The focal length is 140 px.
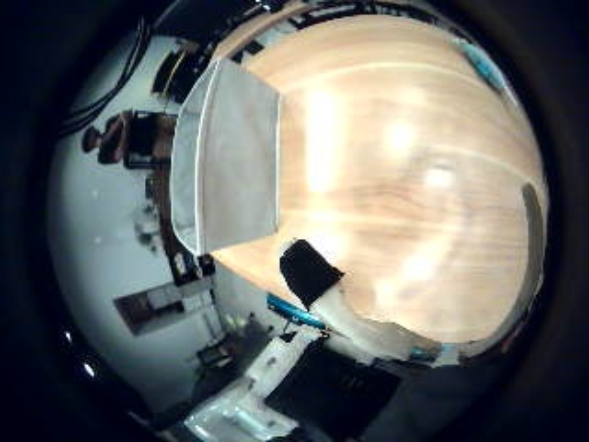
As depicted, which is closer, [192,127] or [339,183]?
[339,183]

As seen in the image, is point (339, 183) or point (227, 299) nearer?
point (339, 183)

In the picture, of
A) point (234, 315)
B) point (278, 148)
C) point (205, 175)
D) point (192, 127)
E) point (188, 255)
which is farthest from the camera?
point (234, 315)

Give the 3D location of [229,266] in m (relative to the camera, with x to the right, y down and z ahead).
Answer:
(-0.214, 0.166, 0.436)

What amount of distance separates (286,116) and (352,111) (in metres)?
0.13

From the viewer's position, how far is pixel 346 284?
0.21 m

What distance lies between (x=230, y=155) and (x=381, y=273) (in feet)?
0.93

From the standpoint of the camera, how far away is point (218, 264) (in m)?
2.22

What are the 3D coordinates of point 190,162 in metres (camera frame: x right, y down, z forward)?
(-0.272, -0.146, 0.306)

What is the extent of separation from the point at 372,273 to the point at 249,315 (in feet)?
7.46

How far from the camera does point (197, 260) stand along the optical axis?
2.12m

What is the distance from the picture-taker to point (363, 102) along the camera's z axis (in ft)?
0.53

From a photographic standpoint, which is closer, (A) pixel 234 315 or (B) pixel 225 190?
(B) pixel 225 190

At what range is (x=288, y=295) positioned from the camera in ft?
0.96

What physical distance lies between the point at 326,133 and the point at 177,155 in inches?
14.14

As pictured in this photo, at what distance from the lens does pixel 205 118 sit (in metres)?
0.14

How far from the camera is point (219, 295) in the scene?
2.44 metres

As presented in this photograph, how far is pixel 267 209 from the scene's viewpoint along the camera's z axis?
253 mm

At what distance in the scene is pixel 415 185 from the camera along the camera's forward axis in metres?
0.14

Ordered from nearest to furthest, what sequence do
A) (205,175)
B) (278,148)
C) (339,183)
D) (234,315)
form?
(205,175) → (339,183) → (278,148) → (234,315)

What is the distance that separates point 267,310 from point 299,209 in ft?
6.00

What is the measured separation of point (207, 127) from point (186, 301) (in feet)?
10.91

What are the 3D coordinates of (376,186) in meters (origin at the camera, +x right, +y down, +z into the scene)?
(0.118, -0.043, 0.174)
